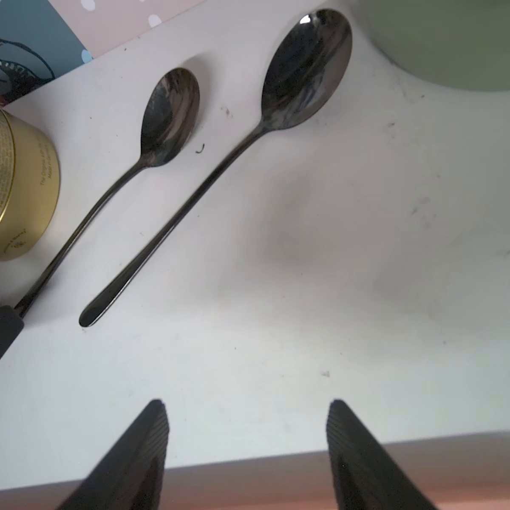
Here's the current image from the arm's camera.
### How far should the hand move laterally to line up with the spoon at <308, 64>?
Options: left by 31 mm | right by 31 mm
right by 31 mm

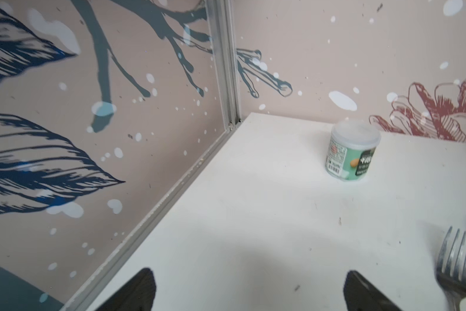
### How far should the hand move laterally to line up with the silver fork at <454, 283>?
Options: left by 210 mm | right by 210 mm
right by 210 mm

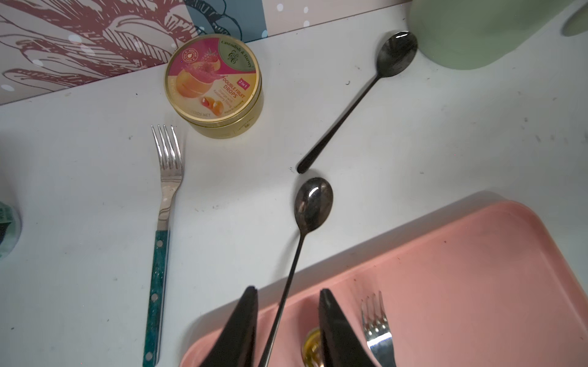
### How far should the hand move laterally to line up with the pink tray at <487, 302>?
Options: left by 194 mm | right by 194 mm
right by 194 mm

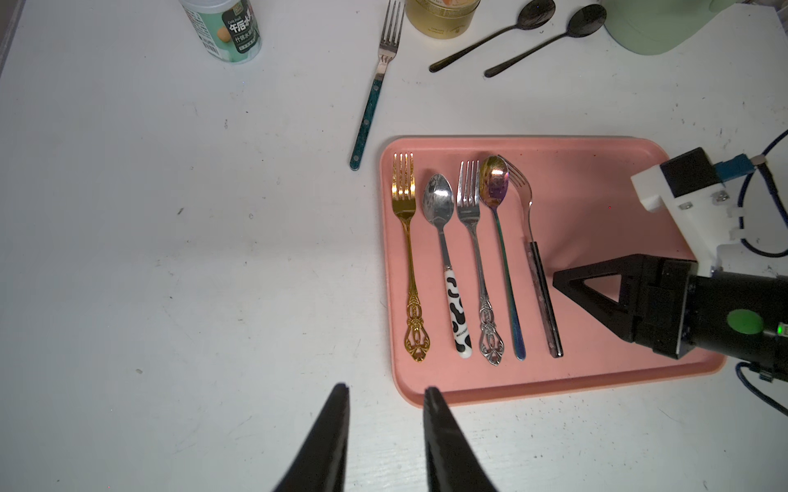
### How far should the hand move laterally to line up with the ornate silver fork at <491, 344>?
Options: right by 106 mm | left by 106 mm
right by 106 mm

